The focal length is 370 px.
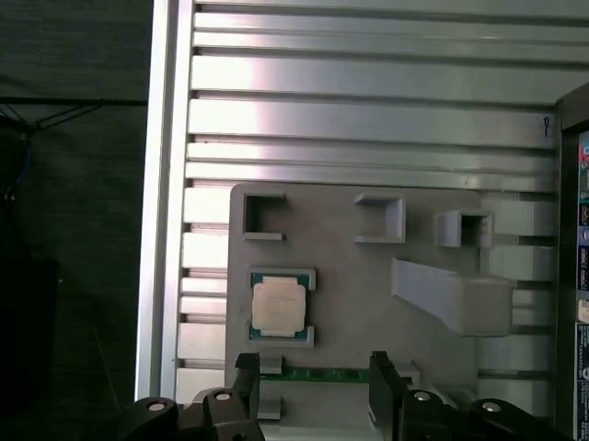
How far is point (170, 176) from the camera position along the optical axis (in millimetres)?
325

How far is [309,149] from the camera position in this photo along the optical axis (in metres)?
0.326

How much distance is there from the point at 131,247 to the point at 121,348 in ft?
1.062

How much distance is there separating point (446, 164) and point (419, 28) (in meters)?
0.126

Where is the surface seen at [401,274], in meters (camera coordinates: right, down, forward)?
(0.088, 0.040, 0.294)

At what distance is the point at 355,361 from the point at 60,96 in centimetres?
132.9

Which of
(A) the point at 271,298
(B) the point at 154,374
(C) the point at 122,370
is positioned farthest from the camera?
(C) the point at 122,370

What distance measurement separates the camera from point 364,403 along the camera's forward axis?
312mm

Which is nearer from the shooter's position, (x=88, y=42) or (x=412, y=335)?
(x=412, y=335)

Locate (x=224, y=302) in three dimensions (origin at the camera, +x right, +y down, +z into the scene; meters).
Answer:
(-0.060, 0.069, 0.321)

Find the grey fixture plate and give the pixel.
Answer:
[368,239]

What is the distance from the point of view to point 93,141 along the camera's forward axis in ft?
3.913

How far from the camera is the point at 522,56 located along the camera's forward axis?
0.326 metres

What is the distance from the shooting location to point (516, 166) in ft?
1.063

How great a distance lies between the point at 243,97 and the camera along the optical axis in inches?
12.93

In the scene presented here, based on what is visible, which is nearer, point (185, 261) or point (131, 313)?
point (185, 261)

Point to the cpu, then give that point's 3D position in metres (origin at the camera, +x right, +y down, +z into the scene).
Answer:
(278,306), at (-0.012, 0.067, 0.299)

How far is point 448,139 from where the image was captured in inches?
12.78

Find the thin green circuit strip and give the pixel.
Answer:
(317, 373)

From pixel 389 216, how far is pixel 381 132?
78 millimetres
